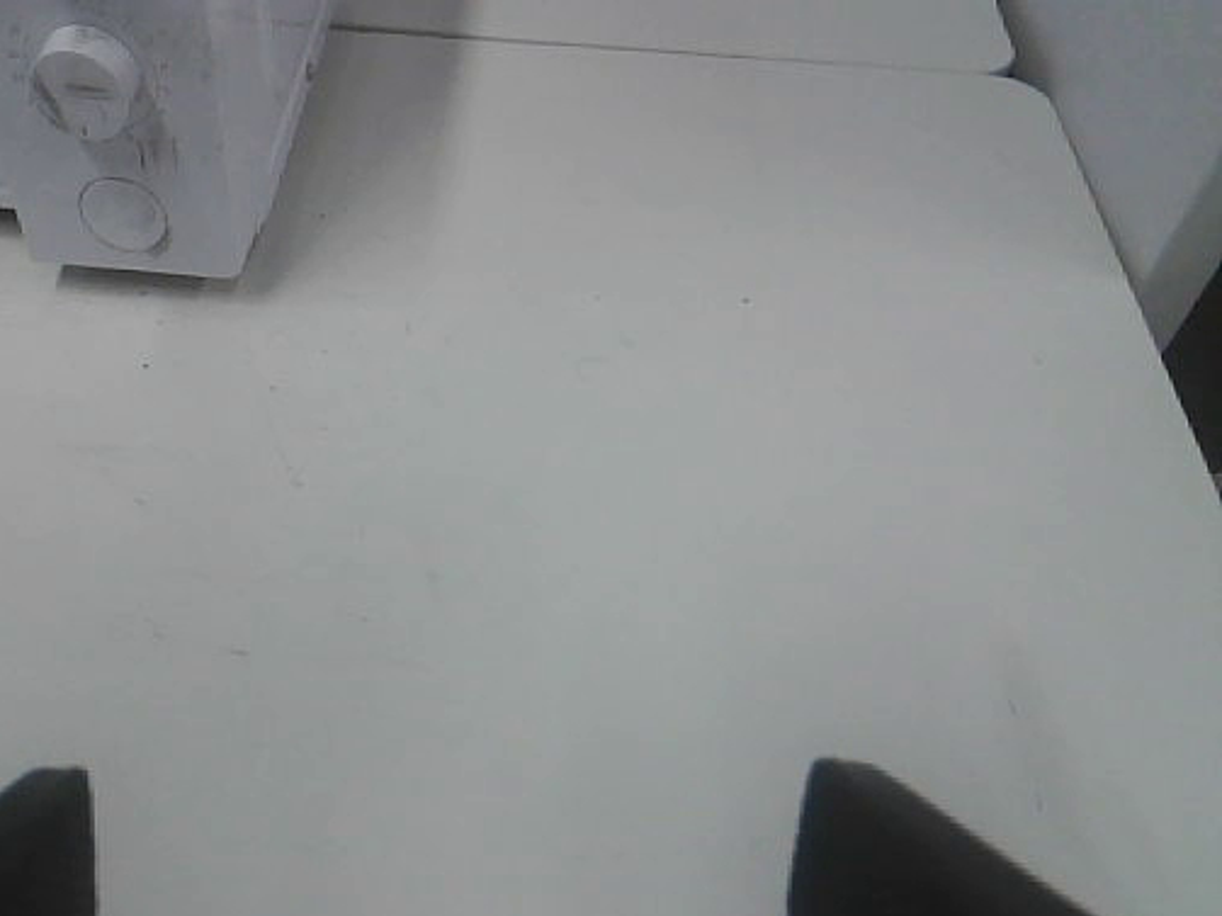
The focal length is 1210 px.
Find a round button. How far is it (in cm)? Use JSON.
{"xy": [122, 212], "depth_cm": 50.1}
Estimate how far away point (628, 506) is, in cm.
47.1
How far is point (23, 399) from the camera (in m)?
0.497
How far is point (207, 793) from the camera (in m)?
0.387
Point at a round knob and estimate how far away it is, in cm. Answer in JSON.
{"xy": [86, 86], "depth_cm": 44.0}
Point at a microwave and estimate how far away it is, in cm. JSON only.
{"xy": [122, 122], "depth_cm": 45.0}
